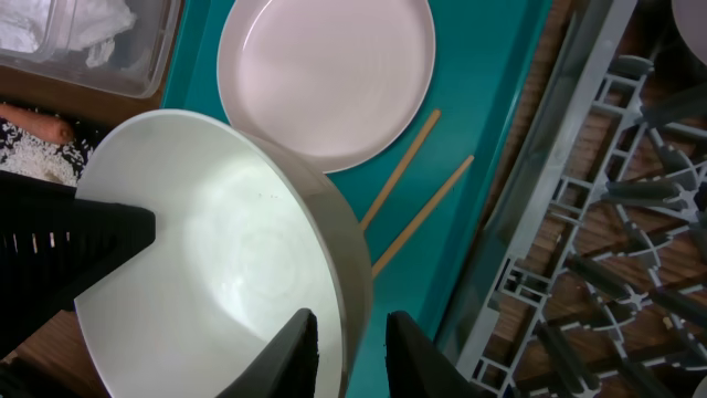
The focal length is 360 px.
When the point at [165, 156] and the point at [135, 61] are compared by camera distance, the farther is the point at [135, 61].
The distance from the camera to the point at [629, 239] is 24 centimeters.
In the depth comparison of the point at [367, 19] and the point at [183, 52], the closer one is the point at [367, 19].
